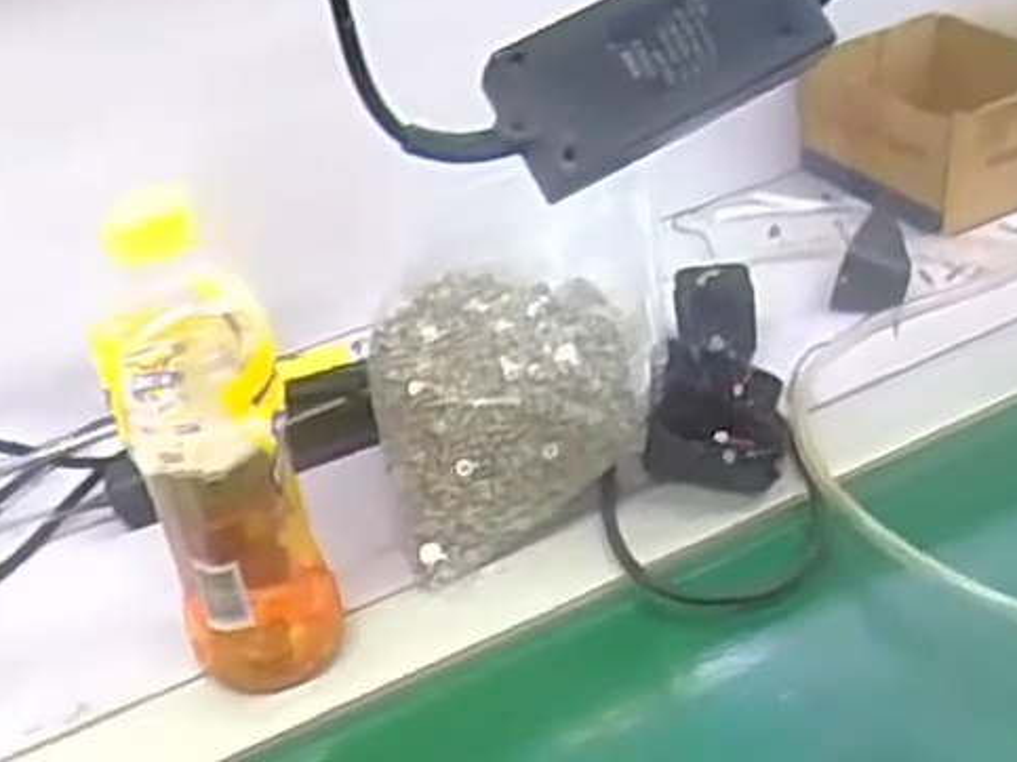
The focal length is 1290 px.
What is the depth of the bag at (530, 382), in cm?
62.3
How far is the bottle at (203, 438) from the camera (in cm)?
52.1
